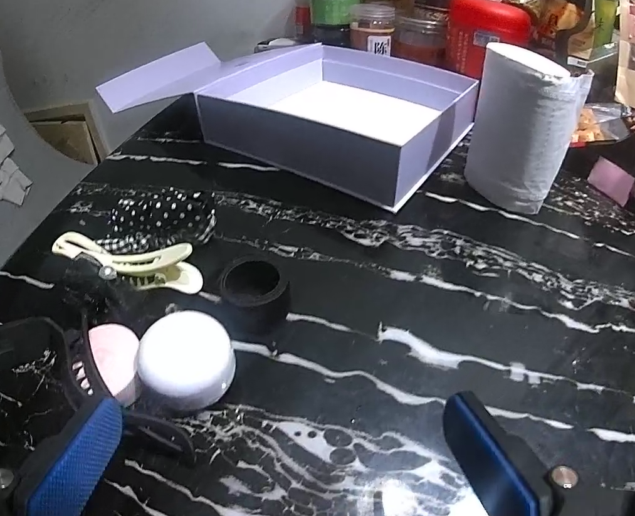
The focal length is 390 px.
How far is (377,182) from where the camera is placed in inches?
11.61

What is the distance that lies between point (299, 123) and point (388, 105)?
194mm

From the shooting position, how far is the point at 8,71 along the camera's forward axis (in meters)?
0.784

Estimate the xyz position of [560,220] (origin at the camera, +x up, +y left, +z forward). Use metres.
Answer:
(0.037, -0.224, 0.304)

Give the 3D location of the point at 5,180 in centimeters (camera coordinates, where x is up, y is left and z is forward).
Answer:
(20.5, 74.4, 69.4)

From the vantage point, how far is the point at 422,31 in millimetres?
422

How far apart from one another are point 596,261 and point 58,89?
1.180m

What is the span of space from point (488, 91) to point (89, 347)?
340 millimetres

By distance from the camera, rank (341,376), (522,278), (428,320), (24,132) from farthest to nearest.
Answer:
(24,132), (522,278), (428,320), (341,376)

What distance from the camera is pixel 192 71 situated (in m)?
0.573

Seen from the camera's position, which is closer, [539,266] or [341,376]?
[341,376]

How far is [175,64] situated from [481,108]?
49.5 cm

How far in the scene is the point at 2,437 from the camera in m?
0.161

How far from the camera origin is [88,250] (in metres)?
0.237

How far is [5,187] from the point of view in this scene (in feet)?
2.280

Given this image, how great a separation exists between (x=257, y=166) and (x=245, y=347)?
196 millimetres

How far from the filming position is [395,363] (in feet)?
0.687

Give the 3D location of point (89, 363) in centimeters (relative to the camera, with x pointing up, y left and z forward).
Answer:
(-5.4, 11.7, 16.9)

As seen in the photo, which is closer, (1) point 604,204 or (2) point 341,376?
(2) point 341,376

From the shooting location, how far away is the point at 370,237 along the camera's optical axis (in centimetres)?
28.3

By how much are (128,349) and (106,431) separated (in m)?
0.108

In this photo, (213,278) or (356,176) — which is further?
(356,176)

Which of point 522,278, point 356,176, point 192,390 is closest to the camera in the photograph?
point 192,390
